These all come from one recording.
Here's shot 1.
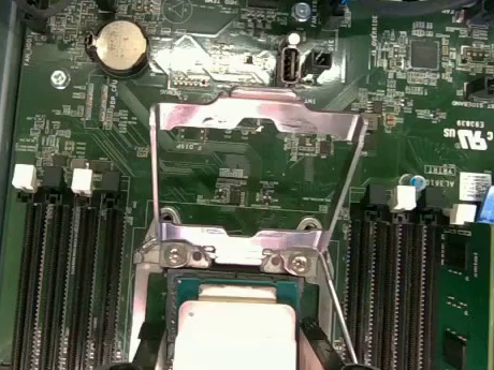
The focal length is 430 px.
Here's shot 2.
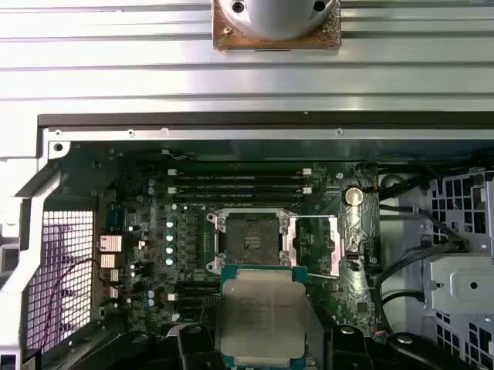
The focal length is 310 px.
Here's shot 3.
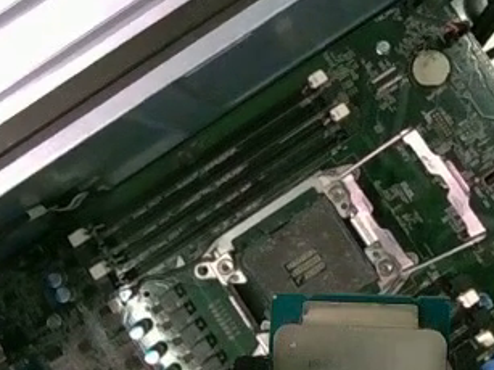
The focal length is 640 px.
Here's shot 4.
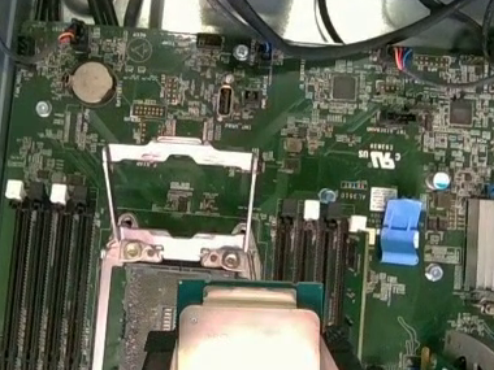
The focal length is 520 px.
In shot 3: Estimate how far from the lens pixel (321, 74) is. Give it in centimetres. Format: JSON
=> {"estimate_cm": 32.3}
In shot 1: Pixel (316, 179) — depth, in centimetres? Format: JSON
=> {"estimate_cm": 17.1}
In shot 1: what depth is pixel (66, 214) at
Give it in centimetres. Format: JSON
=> {"estimate_cm": 15.6}
